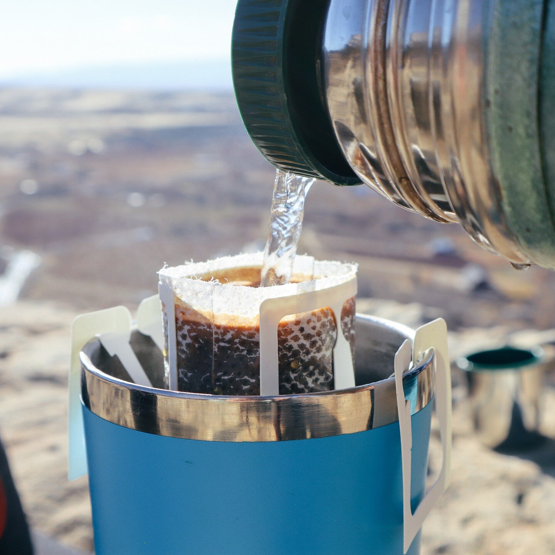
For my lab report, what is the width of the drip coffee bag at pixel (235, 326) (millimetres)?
52 millimeters
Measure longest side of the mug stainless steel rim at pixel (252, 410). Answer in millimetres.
87 millimeters
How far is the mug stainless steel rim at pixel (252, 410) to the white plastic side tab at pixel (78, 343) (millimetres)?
76 millimeters
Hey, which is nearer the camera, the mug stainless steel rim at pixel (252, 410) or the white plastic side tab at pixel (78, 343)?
the mug stainless steel rim
